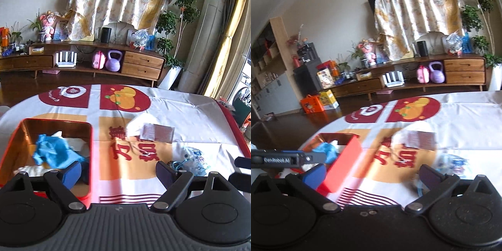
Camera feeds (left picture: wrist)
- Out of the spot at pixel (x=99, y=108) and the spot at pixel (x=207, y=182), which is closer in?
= spot at pixel (x=207, y=182)
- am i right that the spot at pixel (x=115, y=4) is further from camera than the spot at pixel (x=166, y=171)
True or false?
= true
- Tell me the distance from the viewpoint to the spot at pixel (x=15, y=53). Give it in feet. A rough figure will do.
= 4
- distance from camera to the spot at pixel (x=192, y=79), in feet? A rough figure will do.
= 6
